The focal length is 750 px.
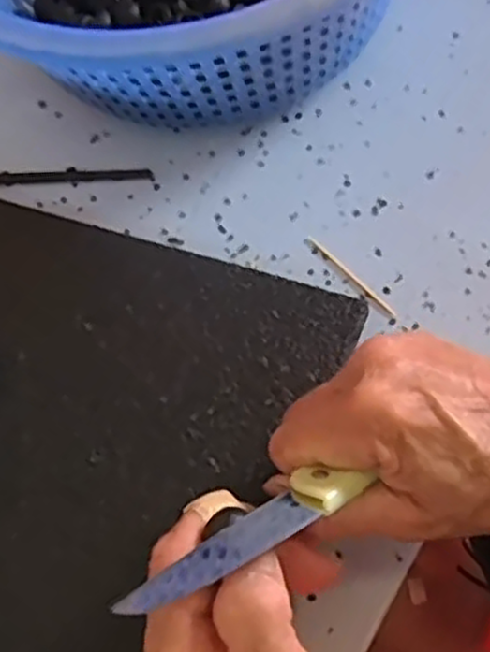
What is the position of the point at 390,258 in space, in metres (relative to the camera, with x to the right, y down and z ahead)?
(0.072, -0.034, 0.363)

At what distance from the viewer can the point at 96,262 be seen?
0.381 meters

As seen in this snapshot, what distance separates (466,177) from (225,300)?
139mm

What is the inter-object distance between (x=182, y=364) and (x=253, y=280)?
0.053 m

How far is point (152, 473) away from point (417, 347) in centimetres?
13.0

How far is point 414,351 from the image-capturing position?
0.270 m

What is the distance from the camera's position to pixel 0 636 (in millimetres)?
317

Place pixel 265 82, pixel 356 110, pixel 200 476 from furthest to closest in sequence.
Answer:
pixel 356 110 → pixel 265 82 → pixel 200 476

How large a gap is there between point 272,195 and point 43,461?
6.67 inches

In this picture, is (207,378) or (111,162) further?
(111,162)

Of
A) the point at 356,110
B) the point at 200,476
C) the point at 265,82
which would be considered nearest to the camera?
the point at 200,476

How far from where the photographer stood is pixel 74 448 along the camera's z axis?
34.3cm

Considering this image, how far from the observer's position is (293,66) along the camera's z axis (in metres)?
0.360

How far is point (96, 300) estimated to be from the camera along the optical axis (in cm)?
37.1

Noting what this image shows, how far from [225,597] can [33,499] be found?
0.443ft

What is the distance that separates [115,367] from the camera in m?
0.356

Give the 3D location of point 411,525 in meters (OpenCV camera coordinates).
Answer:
(0.058, 0.069, 0.256)

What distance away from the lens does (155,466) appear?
33.1 centimetres

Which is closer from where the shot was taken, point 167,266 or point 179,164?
point 167,266

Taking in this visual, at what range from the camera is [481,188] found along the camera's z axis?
367 millimetres

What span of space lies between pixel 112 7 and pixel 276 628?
0.315 metres

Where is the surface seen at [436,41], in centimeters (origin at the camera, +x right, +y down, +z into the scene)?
(10.9, -16.3, 41.2)

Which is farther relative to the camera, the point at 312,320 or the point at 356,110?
the point at 356,110
